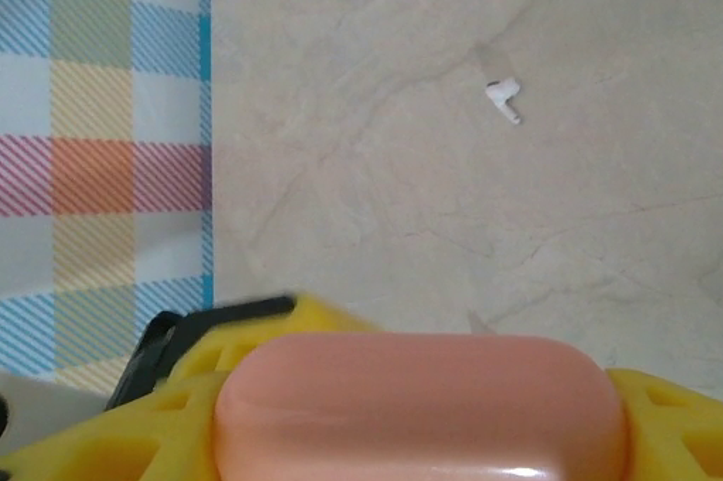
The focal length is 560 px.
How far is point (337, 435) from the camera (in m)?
0.064
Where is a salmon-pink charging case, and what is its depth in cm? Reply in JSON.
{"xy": [351, 432], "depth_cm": 6.4}
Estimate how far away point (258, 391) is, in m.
0.069
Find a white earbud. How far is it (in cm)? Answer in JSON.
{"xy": [502, 89], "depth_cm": 37.1}
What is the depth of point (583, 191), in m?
0.343
